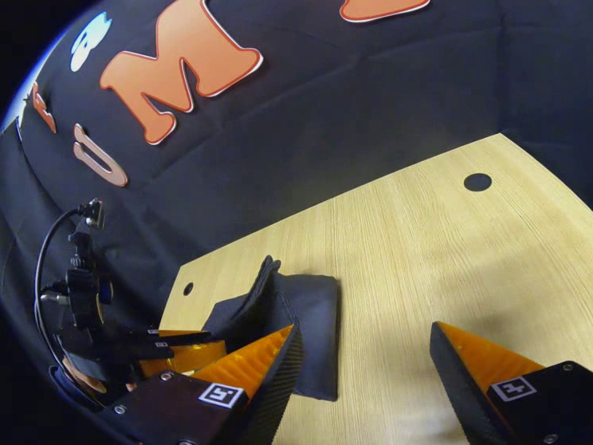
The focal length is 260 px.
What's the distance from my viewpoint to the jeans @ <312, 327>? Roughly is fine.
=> The camera is 33 centimeters from the jeans @ <312, 327>.
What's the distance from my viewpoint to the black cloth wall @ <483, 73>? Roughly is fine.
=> The camera is 30 centimeters from the black cloth wall @ <483, 73>.
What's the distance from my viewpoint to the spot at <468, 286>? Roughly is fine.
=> The camera is 27 centimeters from the spot at <468, 286>.
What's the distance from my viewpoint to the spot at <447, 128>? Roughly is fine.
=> The camera is 42 centimeters from the spot at <447, 128>.
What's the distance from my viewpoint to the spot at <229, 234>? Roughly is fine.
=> The camera is 78 centimeters from the spot at <229, 234>.
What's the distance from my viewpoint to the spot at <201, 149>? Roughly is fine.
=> The camera is 53 centimeters from the spot at <201, 149>.
